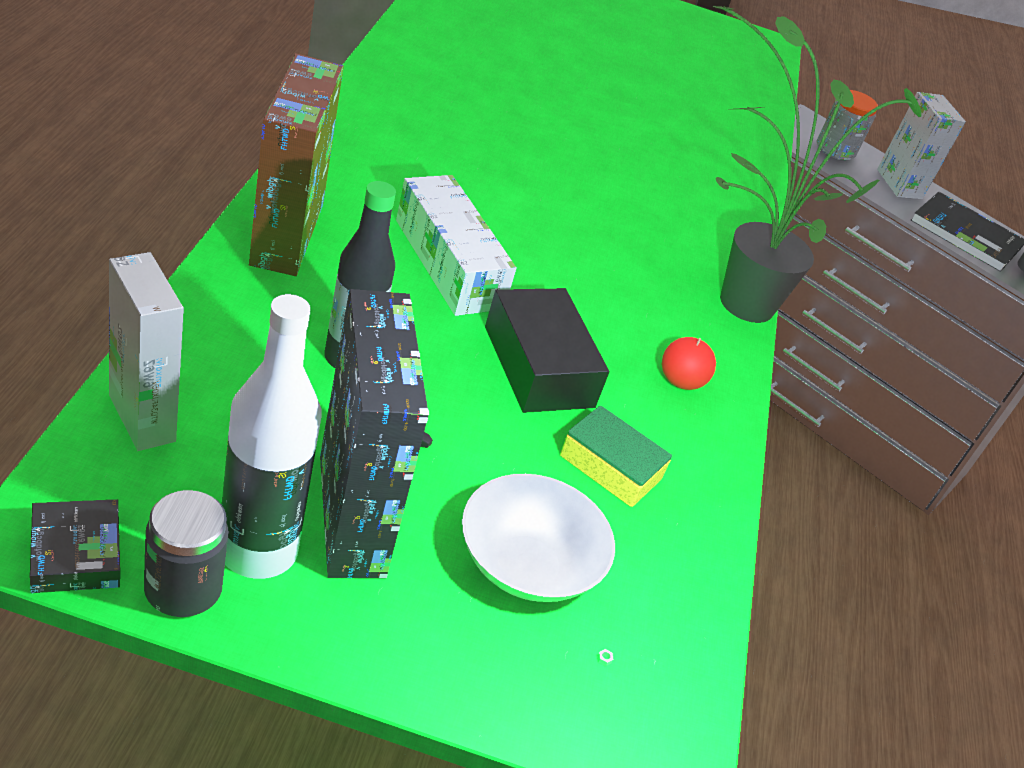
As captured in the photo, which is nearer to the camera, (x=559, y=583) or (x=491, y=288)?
(x=559, y=583)

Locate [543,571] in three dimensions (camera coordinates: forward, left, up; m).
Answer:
(1.165, -0.032, -0.188)

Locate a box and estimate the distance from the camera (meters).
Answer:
(74, 546), 1.033 meters

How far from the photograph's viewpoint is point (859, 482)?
2.499 m

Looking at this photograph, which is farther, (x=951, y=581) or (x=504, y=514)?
(x=951, y=581)

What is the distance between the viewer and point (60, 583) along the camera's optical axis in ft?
3.341

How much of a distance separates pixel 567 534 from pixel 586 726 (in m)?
0.213

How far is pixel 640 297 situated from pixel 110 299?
0.708 meters

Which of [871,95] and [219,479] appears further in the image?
[871,95]

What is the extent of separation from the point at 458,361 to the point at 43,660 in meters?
0.880

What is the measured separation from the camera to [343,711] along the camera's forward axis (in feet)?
3.321

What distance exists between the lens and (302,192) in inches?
52.59

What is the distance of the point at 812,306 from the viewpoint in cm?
244.7

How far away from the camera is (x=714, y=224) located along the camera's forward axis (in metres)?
1.730

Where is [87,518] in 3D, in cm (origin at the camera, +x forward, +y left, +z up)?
(105.8, 38.7, -12.3)

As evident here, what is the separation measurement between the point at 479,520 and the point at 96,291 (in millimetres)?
1502

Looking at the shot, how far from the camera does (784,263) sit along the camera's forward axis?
150.9cm

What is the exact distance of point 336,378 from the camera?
44.02 inches
